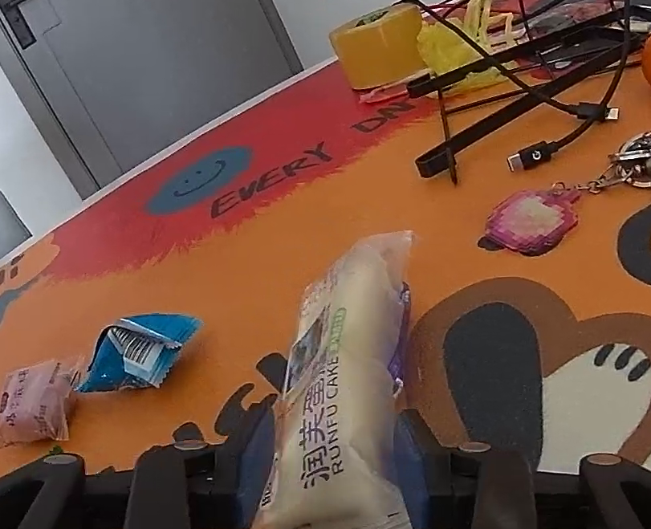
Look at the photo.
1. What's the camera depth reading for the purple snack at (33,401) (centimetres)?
26.5
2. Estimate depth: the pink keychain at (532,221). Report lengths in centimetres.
25.6
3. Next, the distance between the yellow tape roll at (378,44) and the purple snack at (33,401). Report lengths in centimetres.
35.1
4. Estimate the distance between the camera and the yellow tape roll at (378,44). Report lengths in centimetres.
44.5
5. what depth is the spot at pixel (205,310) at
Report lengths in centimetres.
30.9
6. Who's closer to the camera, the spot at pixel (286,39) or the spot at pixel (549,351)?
spot at pixel (549,351)
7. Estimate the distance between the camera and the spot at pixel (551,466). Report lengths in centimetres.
16.4
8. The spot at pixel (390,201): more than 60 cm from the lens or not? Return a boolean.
False
